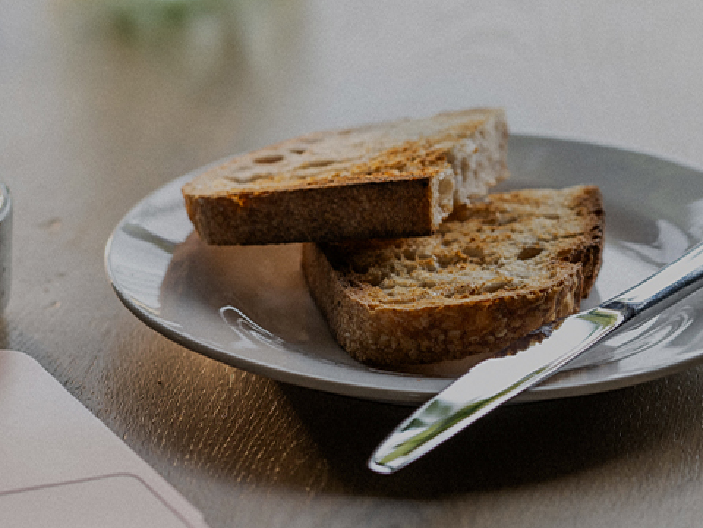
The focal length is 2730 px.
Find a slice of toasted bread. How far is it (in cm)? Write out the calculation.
Pixel: (352, 182)
Edge pixels: (191, 211), (507, 150)
Span in the image = √((507 − 191)² + (211 − 150)²) = 322 px
True span ≈ 9.2 cm
Depth = focal length × true span ÷ span in the image = 2730 × 9.2 ÷ 322 = 78.0 cm
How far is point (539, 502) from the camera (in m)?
0.692
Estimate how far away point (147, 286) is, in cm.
75.6
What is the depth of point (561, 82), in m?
0.949
